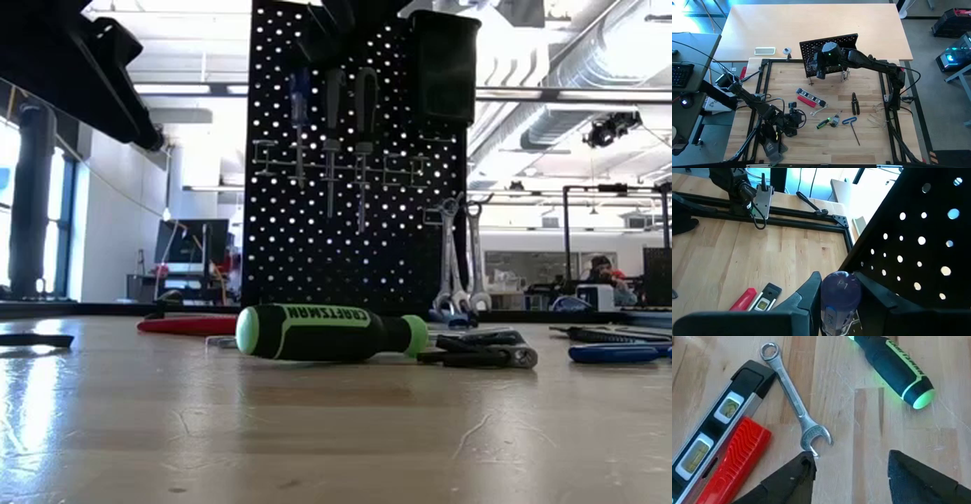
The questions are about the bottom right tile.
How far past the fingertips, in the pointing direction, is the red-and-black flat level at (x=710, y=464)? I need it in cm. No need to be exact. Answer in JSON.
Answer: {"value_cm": 12}
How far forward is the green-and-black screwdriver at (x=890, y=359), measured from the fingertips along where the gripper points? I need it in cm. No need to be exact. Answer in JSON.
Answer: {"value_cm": 13}
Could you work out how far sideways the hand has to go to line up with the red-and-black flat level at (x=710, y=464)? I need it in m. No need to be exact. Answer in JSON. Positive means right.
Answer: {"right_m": -0.12}
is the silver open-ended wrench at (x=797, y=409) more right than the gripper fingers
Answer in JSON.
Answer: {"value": false}
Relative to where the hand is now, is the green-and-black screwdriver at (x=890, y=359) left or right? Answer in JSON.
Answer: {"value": "right"}
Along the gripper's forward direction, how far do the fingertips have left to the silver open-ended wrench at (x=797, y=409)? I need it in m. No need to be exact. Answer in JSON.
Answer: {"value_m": 0.15}
